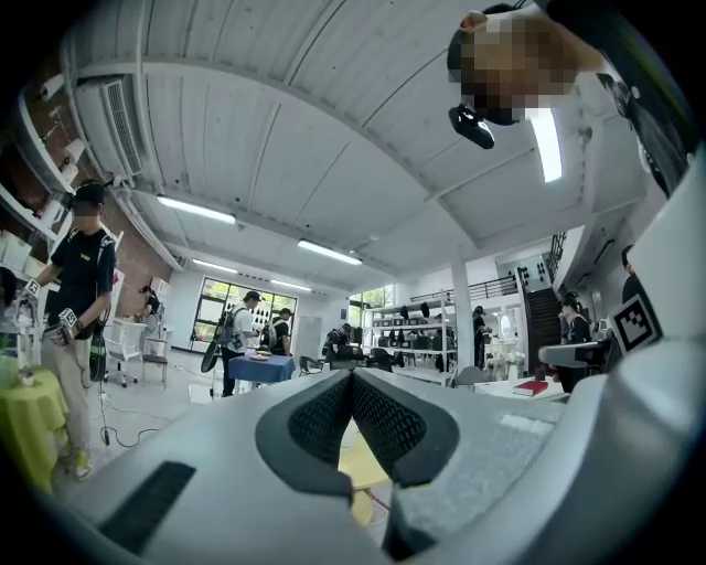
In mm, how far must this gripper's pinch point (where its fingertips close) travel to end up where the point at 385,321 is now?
3873

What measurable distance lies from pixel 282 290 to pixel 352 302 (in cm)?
284.6

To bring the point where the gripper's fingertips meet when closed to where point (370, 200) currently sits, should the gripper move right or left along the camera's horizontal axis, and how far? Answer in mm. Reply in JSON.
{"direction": "right", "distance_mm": 207}

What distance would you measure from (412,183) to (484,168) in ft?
2.829

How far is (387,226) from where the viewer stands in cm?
260.2

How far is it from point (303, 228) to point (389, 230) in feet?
4.911

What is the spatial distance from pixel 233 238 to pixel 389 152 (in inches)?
138.03

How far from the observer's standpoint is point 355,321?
6.888 meters

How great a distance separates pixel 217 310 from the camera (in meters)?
4.843

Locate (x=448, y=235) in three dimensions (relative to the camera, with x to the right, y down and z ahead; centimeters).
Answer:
(165.2, -84.9, 263.2)

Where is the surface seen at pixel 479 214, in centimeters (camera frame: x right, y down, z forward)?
(186.7, -103.6, 203.7)

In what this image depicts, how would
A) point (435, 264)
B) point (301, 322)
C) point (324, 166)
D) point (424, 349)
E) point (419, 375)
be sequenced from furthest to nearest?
point (301, 322)
point (435, 264)
point (424, 349)
point (419, 375)
point (324, 166)

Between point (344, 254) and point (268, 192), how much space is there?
5.059 ft

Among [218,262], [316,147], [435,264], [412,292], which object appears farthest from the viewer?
[412,292]

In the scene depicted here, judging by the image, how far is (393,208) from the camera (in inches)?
86.23

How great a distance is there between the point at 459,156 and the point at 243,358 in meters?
3.368

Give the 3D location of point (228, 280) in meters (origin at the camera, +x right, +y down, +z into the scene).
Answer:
(-4.399, -0.110, 5.061)

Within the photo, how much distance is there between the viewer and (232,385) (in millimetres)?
1807

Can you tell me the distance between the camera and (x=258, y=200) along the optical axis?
6.946ft

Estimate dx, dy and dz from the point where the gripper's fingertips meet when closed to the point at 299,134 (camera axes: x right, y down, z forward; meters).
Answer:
(-0.540, -1.519, 1.147)

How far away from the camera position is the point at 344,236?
2.978 m

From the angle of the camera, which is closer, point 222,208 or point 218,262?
point 222,208

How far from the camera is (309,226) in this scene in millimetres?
2747

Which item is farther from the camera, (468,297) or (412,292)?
(412,292)

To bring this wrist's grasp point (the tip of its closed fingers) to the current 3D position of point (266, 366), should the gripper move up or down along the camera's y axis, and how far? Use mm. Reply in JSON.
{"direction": "down", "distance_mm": 931}

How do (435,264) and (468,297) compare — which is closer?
(468,297)

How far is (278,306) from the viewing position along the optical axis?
235.53 inches
